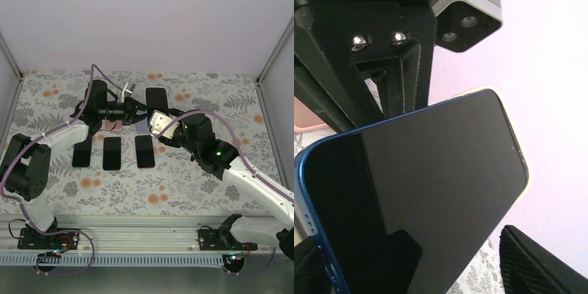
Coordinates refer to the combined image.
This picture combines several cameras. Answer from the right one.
Could you work out how far sideways the hand has to go to line up with the pink case at (300, 116)? I need it in mm. Answer in JSON. Positive means right. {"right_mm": -173}
gap between jaw tips and the blue phone at (423, 190)? I need it in mm. Answer in JSON. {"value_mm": 20}
depth of the pink case at (300, 116)
I need it in mm. Answer in JSON. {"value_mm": 377}
